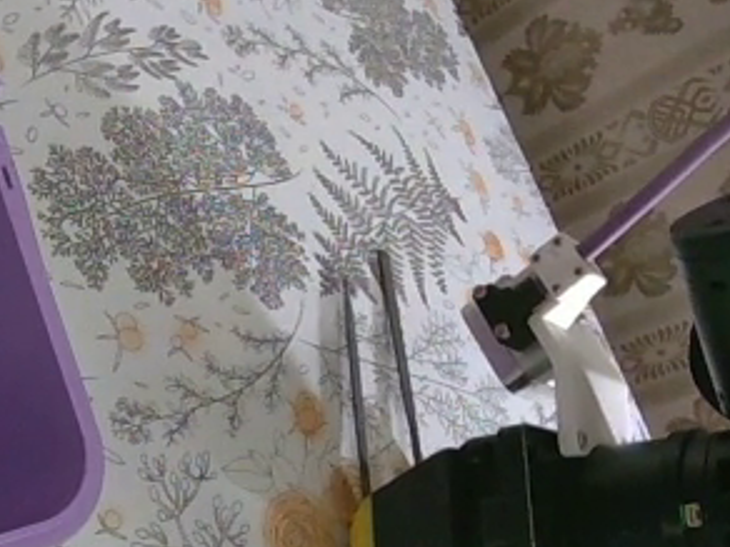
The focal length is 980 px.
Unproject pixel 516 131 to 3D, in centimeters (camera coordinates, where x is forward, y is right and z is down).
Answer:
(73.6, 10.5, -9.9)

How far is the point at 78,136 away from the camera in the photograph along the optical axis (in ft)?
1.219

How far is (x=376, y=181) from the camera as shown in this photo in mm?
524

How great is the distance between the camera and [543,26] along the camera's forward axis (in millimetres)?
717

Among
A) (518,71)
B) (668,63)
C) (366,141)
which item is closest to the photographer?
(366,141)

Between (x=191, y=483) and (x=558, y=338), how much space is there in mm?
139

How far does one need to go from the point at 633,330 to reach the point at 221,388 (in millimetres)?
409

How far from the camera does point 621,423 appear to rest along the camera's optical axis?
1.171 ft

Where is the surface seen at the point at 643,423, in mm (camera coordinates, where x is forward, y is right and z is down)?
(676, 184, 102)

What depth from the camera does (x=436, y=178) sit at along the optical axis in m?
0.573

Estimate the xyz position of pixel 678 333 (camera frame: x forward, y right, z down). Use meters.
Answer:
(0.689, 0.208, 0.042)

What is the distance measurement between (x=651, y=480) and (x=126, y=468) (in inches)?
6.72

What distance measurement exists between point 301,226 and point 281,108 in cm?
6.4

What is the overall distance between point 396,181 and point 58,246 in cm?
23.5

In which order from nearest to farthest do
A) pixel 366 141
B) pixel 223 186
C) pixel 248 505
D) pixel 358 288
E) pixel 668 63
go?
pixel 248 505
pixel 223 186
pixel 358 288
pixel 366 141
pixel 668 63

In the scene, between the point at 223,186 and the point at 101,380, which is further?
the point at 223,186

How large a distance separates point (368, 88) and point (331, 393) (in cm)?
20.2

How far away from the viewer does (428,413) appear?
0.475 metres

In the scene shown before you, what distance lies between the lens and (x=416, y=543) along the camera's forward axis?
13.59 inches

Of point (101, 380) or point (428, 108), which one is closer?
point (101, 380)

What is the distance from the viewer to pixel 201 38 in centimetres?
45.8

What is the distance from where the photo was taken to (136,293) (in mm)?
361
